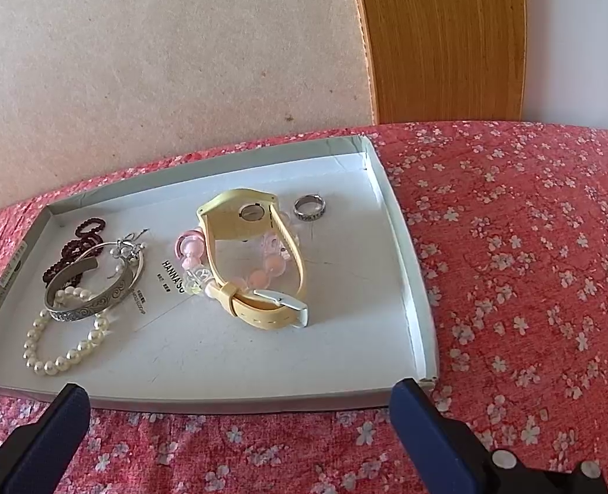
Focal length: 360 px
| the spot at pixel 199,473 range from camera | 0.131m |
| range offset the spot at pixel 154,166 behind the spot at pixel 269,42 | 0.062m |
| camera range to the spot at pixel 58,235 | 0.268m |
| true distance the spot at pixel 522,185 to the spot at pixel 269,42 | 0.233m |
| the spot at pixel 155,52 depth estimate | 0.281m |
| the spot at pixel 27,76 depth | 0.260m |
